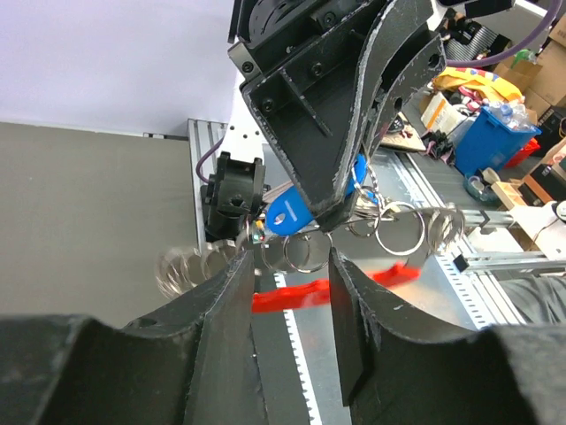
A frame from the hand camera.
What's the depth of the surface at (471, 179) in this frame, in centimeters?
270.0 cm from the camera.
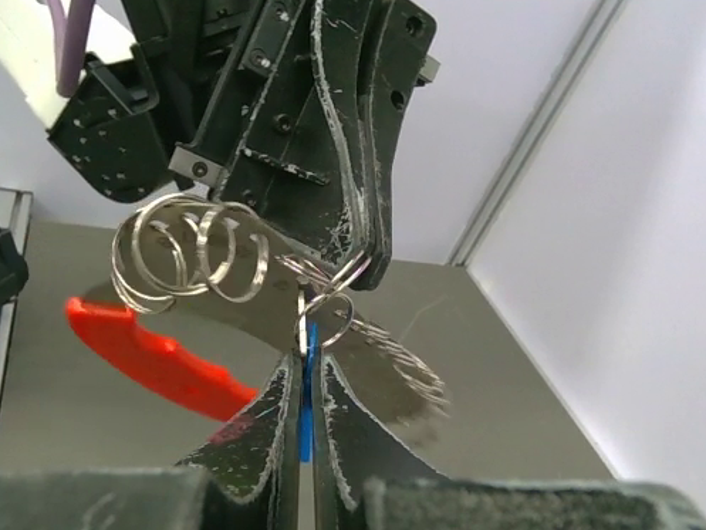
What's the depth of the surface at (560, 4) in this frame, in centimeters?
81.6 cm from the camera.
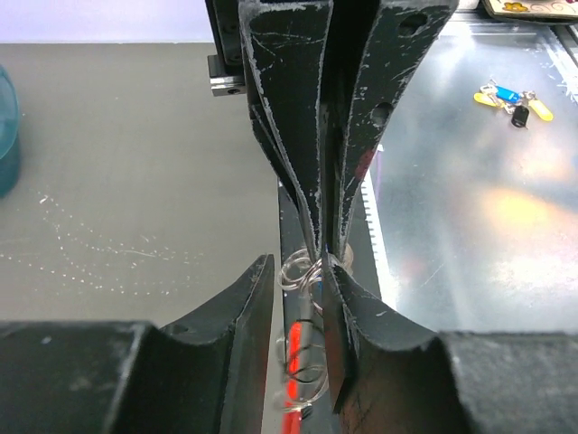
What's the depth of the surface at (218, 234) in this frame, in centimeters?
44.8 cm from the camera.
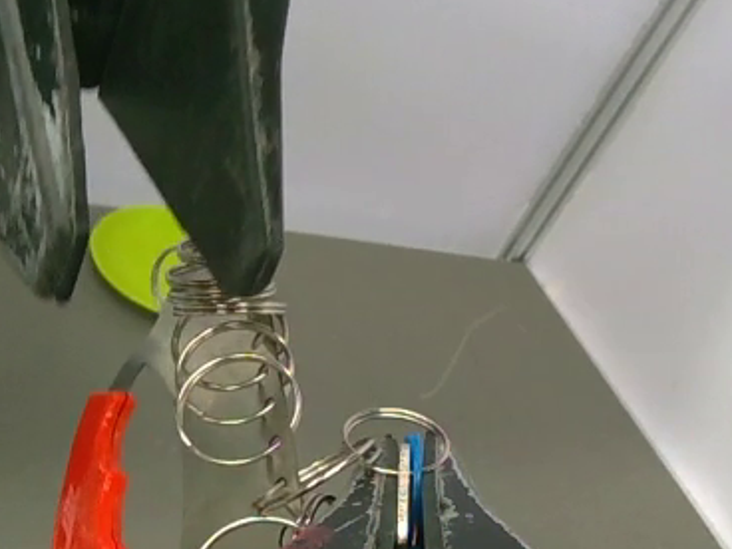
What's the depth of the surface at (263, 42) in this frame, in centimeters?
14.3 cm from the camera.
